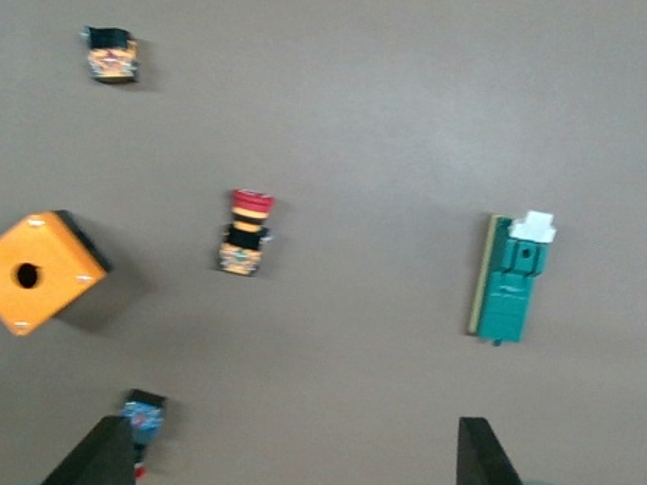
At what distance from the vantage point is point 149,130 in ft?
1.68

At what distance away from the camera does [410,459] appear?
0.57 meters

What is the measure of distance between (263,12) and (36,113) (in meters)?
0.22

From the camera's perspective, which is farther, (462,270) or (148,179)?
(462,270)

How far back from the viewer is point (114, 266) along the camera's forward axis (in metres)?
0.53

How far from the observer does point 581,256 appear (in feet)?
1.84

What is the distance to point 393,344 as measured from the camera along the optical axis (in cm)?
55.7

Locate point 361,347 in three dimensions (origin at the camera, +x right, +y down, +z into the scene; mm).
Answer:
(38, 104, 555)

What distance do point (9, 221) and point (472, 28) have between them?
18.27 inches

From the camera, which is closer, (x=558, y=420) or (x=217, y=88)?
(x=217, y=88)

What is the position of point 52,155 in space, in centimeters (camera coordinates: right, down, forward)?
(-24.4, -7.9, 51.0)

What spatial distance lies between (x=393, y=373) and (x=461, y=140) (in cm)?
23.9

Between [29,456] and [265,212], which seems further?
[29,456]

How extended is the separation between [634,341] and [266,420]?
0.39 m

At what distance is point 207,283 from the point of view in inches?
21.07

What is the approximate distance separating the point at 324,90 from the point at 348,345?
0.25 meters

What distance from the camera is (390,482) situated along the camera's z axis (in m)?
0.58

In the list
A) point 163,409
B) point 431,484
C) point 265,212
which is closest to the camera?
point 265,212

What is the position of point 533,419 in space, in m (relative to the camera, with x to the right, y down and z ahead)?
(0.221, 0.186, 0.579)

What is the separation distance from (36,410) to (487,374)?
0.44 m

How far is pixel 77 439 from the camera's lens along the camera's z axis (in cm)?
54.6

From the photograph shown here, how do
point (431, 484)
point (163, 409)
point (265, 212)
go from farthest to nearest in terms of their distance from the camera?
point (431, 484) > point (163, 409) > point (265, 212)

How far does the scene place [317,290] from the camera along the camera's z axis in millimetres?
544
